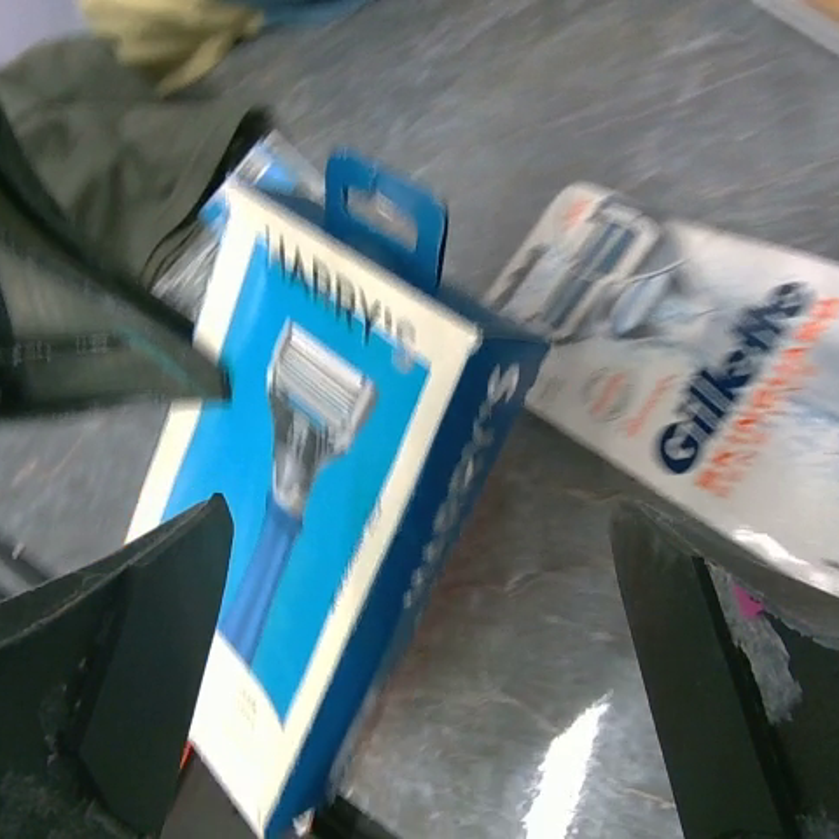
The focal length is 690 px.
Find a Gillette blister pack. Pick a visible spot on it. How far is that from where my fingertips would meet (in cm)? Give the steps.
Where the fingertips would meet: at (420, 516), depth ~ 14.9 cm
Gillette blister pack: at (799, 397), depth ~ 23.7 cm
Forward = object depth - fingertip depth = 23.7 - 14.9 = 8.8 cm
Right of the fingertips ~ 13.2 cm
Down from the fingertips ~ -2.9 cm
Total distance = sqrt(forward**2 + right**2 + down**2) = sqrt(8.8**2 + 13.2**2 + (-2.9)**2) = 16.1 cm
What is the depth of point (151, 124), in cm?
51.8
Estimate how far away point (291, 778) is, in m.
0.22
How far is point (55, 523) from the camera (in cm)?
53.9
